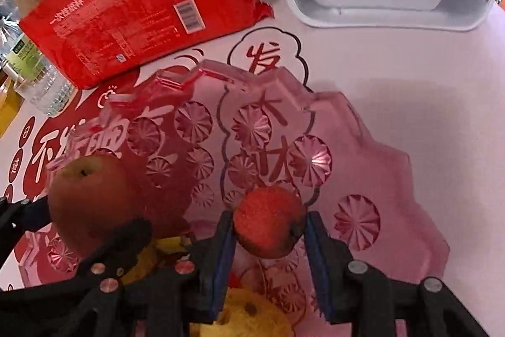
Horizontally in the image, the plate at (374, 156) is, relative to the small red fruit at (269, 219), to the right.
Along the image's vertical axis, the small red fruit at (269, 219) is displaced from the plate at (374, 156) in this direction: down.
